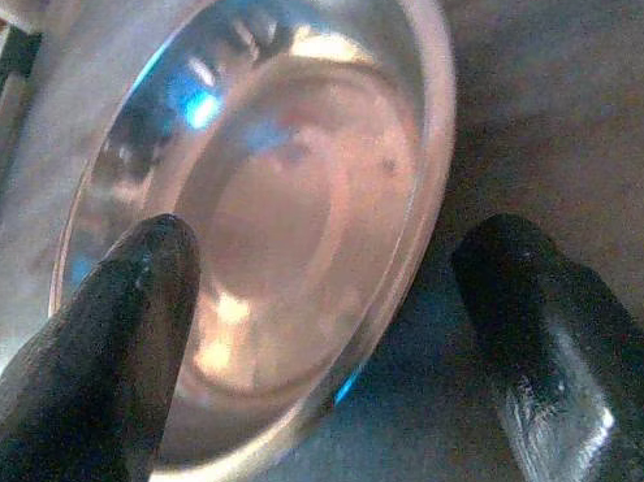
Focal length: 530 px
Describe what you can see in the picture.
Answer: A shiny, empty metal dish sits on a dull surface, with two dark gripper fingers reaching in from the bottom of the view, one of them over the dish and the other to its right.
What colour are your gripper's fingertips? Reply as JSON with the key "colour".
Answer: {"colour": "black"}
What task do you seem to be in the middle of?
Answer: Probably grasping or placing a metal dish
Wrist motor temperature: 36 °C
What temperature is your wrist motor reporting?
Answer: 36 °C
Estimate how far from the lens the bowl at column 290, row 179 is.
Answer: 15.6 centimeters
